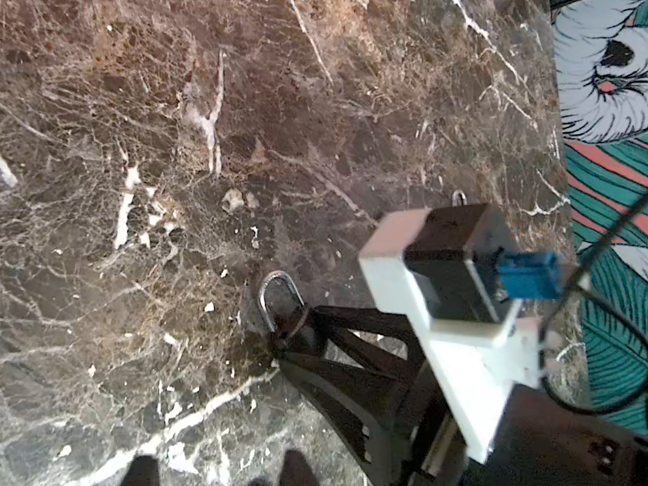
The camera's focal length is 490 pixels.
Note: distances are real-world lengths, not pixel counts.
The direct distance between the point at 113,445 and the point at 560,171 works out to 689 mm.
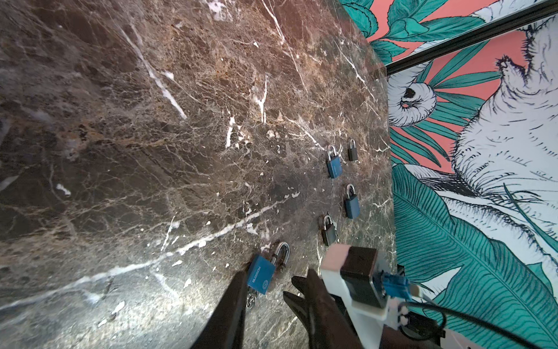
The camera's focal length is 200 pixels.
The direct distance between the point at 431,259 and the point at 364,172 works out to 429 mm.
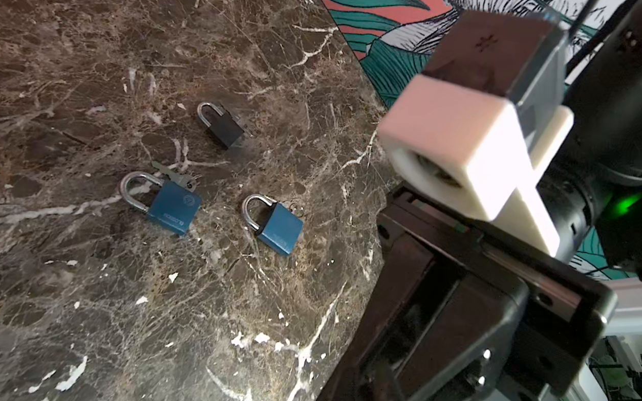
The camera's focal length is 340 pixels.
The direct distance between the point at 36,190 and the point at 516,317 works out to 325 mm.
